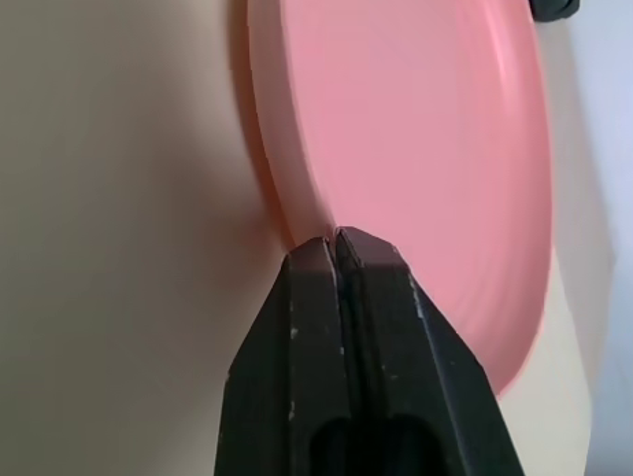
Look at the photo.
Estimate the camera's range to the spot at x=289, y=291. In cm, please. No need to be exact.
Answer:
Looks like 7 cm.
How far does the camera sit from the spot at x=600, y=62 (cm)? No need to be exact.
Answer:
Roughly 53 cm.
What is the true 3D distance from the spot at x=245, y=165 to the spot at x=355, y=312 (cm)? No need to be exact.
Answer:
6 cm
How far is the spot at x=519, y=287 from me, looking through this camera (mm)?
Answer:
It's 222 mm away.
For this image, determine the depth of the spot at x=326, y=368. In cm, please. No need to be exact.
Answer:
6 cm.
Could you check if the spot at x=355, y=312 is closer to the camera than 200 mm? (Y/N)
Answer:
Y.
